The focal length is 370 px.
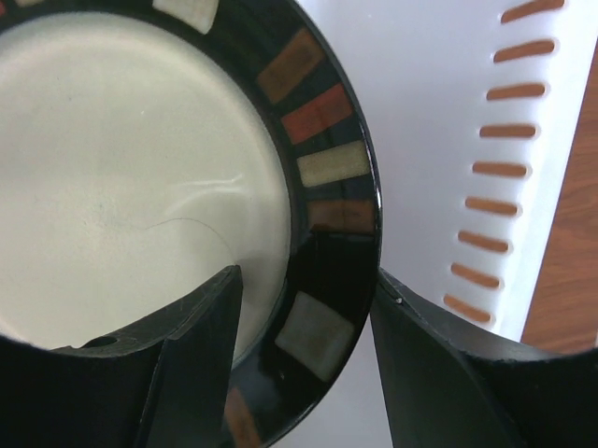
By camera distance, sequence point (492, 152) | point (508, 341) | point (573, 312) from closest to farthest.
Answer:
point (508, 341)
point (492, 152)
point (573, 312)

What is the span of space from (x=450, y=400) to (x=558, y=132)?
0.089m

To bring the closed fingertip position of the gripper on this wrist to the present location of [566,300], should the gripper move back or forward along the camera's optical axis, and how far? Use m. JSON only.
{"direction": "forward", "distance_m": 0.204}

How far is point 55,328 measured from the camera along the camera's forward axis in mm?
160

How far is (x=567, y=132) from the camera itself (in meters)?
0.109

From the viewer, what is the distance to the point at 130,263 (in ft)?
0.529

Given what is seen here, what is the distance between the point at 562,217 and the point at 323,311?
11.47 inches

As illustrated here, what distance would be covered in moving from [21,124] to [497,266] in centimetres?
18.4

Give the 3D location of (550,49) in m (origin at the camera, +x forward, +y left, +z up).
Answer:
(0.106, -0.071, 0.053)

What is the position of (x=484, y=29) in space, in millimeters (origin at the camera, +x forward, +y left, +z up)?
(122, -60, 67)

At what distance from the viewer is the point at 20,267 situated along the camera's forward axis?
6.09 inches

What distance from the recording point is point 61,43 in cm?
13.9

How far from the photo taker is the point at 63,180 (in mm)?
150

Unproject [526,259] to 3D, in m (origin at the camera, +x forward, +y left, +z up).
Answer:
(0.115, -0.070, -0.010)

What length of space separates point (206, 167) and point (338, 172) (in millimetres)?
60

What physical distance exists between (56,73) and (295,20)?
9.6 cm

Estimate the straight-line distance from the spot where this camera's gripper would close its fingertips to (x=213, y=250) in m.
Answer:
0.044

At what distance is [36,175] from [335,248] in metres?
0.125

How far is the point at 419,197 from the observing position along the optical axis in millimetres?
151

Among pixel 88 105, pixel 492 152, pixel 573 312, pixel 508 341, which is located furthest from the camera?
pixel 573 312

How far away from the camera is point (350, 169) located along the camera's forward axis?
129 mm

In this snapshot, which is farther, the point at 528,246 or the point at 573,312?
the point at 573,312

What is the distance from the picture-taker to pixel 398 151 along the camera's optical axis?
161 mm

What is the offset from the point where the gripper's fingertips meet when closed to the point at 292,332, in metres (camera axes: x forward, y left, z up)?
(0.006, 0.004, -0.026)

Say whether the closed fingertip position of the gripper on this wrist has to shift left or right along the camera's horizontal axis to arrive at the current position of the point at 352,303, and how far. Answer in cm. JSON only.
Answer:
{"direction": "right", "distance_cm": 1.8}

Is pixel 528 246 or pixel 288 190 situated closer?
pixel 528 246

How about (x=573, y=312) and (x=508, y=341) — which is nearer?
(x=508, y=341)
